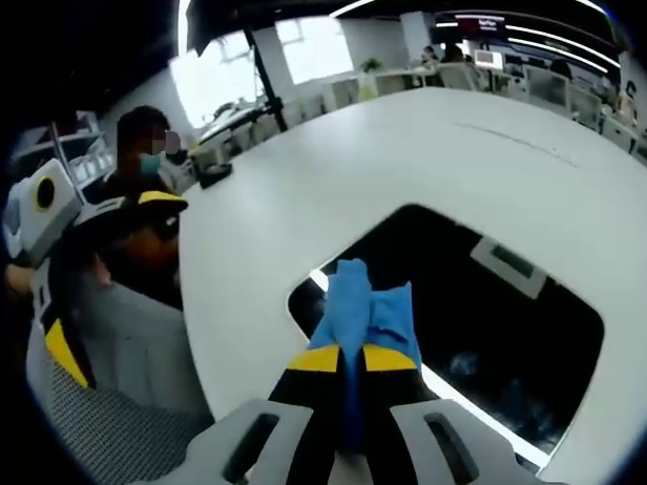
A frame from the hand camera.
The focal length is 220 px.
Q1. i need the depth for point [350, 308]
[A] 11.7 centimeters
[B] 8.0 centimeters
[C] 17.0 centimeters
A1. [A] 11.7 centimeters

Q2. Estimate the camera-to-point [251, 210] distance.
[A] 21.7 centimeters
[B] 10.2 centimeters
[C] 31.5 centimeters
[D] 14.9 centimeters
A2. [C] 31.5 centimeters

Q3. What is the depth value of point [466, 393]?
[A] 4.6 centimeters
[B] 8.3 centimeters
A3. [B] 8.3 centimeters

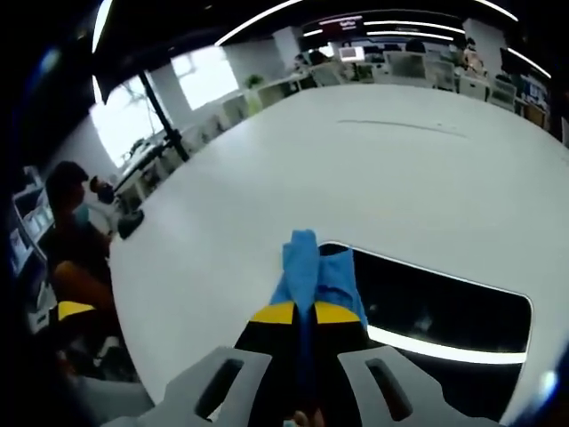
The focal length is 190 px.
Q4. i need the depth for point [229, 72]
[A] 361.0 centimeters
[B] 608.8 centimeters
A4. [A] 361.0 centimeters

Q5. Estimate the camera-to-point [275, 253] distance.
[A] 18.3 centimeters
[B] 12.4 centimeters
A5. [A] 18.3 centimeters

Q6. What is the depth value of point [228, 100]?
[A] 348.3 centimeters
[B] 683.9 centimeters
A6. [A] 348.3 centimeters

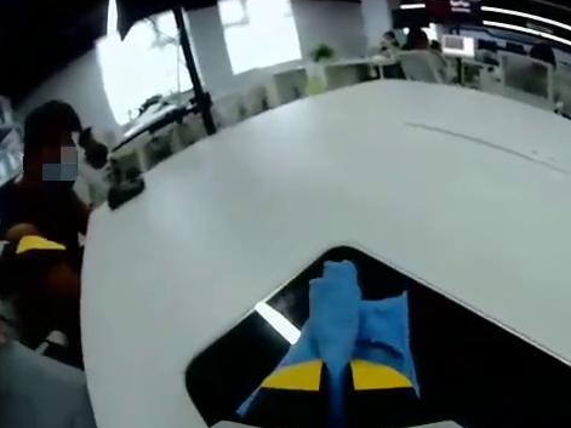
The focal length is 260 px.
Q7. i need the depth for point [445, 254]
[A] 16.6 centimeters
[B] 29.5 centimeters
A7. [A] 16.6 centimeters

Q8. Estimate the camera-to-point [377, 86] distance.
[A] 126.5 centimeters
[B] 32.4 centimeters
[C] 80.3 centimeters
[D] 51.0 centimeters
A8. [C] 80.3 centimeters

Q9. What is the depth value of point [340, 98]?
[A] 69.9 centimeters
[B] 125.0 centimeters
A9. [A] 69.9 centimeters

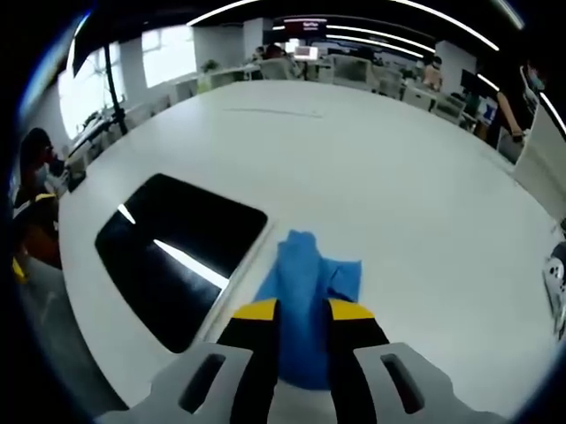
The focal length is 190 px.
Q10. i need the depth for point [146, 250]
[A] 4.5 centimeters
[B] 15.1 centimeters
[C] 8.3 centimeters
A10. [B] 15.1 centimeters

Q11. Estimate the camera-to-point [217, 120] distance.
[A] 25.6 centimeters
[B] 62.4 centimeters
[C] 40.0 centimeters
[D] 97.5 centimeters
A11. [C] 40.0 centimeters

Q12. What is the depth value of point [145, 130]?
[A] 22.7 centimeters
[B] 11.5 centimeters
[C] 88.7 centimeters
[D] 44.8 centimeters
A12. [D] 44.8 centimeters

